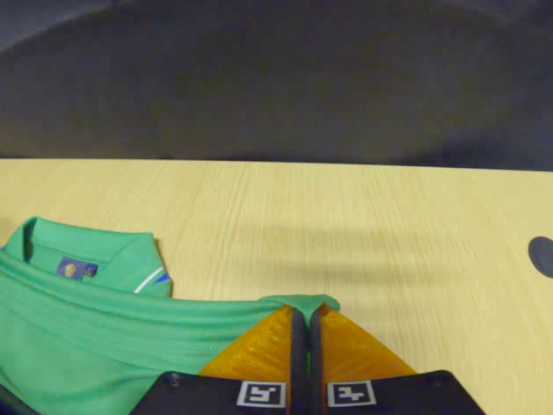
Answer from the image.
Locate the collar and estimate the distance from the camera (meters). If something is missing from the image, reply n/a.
column 91, row 246, 0.18 meters
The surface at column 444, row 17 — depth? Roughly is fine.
Roughly 0.14 meters.
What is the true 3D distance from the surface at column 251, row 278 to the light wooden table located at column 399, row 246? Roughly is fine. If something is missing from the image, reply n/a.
Roughly 0.10 meters.
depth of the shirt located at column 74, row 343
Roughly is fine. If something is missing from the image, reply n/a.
Roughly 0.13 meters.
